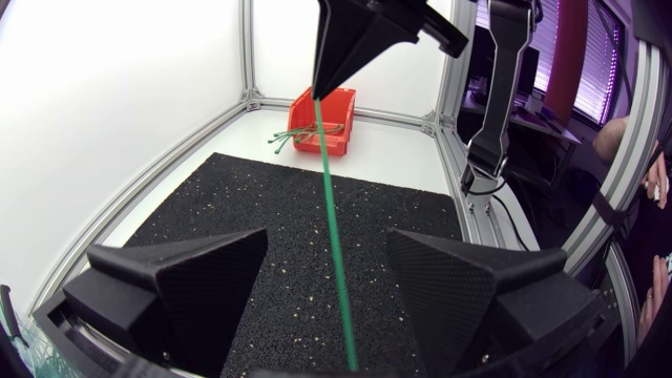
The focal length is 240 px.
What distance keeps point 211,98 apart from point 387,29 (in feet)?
2.364

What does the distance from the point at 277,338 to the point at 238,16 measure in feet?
3.033

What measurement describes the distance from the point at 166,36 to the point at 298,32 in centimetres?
44.2

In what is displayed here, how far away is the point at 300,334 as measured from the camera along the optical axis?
24.2cm

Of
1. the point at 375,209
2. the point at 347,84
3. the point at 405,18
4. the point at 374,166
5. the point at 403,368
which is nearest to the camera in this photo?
the point at 405,18

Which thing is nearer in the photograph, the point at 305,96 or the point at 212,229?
the point at 212,229

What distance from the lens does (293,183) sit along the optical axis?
489 millimetres

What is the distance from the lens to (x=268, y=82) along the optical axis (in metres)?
0.850

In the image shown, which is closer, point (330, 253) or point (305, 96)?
point (330, 253)

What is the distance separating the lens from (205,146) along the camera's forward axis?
0.631m

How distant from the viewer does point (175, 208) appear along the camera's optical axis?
0.403 meters

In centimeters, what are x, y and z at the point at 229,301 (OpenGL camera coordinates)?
(-3.1, -4.2, -6.4)

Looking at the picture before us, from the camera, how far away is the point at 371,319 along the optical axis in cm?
26.1

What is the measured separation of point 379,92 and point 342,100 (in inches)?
6.48

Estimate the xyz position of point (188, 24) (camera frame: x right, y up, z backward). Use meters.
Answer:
(-0.388, 0.413, -0.494)

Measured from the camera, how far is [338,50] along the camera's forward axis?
0.132 m

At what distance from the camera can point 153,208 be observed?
412 millimetres

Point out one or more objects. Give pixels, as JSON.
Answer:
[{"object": "tie", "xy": [335, 231]}]
